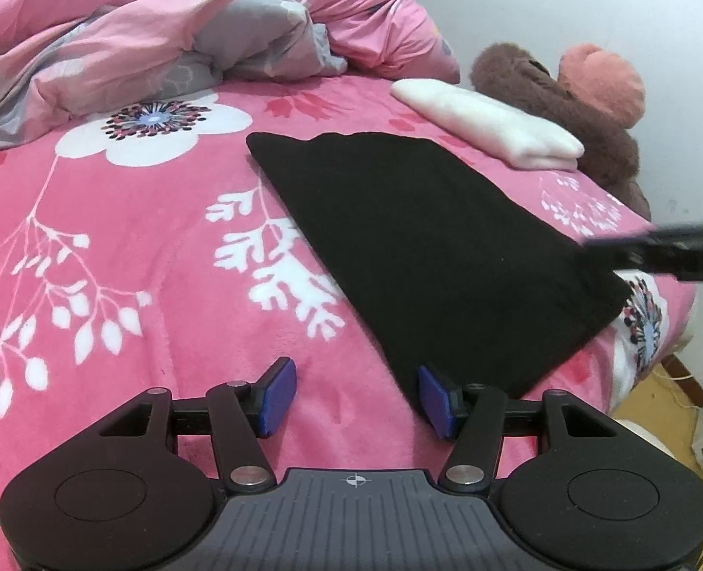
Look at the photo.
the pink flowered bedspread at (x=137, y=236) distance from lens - 20.0 centimeters.
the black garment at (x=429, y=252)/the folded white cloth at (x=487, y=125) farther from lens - The folded white cloth.
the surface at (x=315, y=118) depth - 42.3 centimeters.
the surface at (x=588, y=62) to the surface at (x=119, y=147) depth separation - 21.3 centimeters.
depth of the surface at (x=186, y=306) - 16.7 centimeters.
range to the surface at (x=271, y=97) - 45.4 centimeters.
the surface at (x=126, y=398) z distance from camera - 12.5 centimeters.
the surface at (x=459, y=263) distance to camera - 22.3 centimeters.
